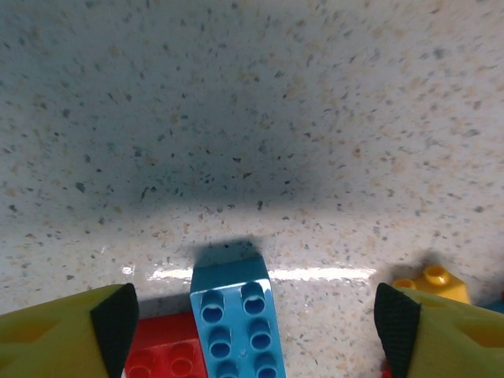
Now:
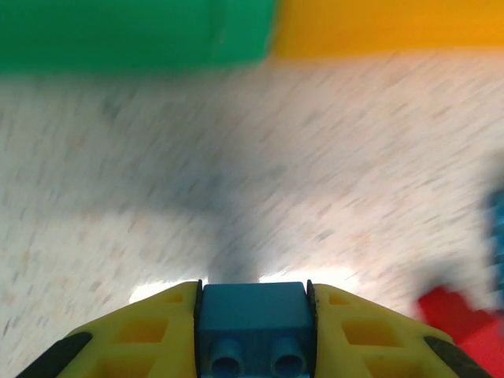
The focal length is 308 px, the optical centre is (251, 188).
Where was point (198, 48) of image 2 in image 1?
out of view
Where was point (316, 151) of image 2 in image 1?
[483, 34]
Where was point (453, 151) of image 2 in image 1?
out of view
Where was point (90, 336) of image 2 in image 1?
on the gripper
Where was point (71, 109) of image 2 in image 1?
out of view
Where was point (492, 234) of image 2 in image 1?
out of view
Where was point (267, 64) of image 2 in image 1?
out of view
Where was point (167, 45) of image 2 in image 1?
out of view
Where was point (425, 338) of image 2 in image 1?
on the gripper
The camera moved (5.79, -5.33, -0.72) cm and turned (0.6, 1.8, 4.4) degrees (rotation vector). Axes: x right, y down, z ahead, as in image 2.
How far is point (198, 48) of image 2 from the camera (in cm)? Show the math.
Match in image 1: out of view, so can't triangulate
Estimated depth ≈ 12.0 cm
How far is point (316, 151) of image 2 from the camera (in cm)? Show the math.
Match in image 1: (483, 34)
Lens distortion: small
Corrected for the turn = (483, 34) rotated by (-0.6, -1.8, -4.4) degrees = (455, 25)
Parallax in x = 455 − 316 = 139 px
Pixels from centre = 455 − 251 = 204 px
Depth = (focal length × move right − pixels from centre × move ahead) ÷ parallax = (308 × 5.79 − 204 × (-0.72)) ÷ 139 = (1783.32 − (-146.88)) ÷ 139 = 1930.2 ÷ 139 = 13.9 cm
